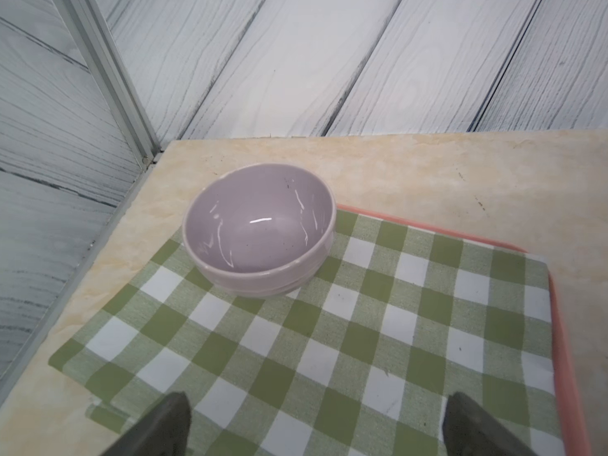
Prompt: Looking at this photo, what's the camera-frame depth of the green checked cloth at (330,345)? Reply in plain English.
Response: Relative to the camera, the green checked cloth at (330,345) sits at a depth of 19.3 cm.

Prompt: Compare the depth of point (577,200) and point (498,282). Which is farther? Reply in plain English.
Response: From the camera's viewpoint, the farther of point (577,200) and point (498,282) is point (577,200).

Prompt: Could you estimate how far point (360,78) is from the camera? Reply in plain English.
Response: The camera is separated from point (360,78) by 37.5 cm.

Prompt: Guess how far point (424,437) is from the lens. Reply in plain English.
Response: Point (424,437) lies at roughly 15.4 cm from the camera.

